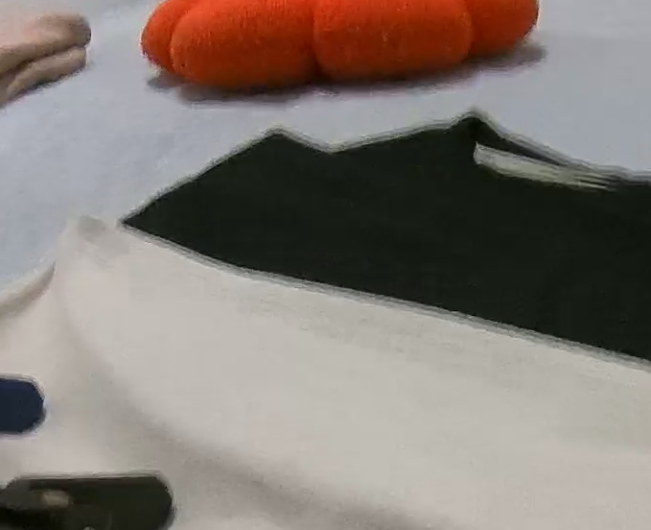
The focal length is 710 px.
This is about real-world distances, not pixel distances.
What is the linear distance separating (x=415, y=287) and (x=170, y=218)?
0.454 feet

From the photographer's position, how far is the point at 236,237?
1.084ft

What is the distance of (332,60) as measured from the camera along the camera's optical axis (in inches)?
22.40

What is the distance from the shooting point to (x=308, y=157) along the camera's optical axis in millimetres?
406

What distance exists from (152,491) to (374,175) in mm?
231

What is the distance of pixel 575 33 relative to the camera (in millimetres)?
729

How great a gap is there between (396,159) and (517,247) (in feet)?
0.378

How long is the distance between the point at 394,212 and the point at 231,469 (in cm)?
16.9

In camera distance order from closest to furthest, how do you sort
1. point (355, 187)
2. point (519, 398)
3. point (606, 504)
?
1. point (606, 504)
2. point (519, 398)
3. point (355, 187)

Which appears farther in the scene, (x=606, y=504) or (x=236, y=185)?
(x=236, y=185)

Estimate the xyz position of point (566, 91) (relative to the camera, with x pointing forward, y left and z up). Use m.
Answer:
(0.528, -0.181, 0.142)

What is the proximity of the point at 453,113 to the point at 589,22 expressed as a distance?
1.337ft

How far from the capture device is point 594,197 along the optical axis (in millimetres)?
329

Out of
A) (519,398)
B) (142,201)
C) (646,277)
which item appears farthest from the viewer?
(142,201)

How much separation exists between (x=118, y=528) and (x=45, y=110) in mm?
643

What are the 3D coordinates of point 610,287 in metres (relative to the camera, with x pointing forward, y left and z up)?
(0.260, -0.108, -0.005)

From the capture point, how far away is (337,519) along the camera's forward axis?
17.7 cm

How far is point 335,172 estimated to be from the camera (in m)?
0.384

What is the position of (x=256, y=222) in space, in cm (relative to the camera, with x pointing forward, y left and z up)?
(34.0, 3.3, 2.1)

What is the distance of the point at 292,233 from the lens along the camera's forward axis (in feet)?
1.070

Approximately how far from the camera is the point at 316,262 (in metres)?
0.303

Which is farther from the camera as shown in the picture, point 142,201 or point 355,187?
point 142,201
